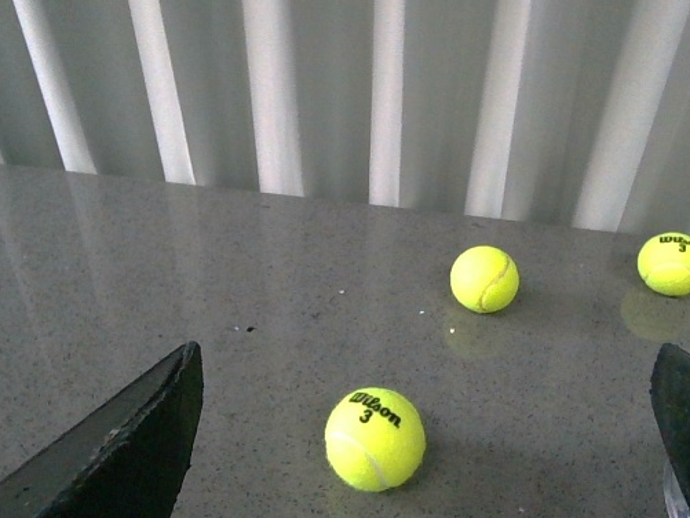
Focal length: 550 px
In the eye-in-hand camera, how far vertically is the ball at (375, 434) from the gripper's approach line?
Down 21 centimeters

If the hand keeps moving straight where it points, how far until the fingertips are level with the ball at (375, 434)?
17 centimeters

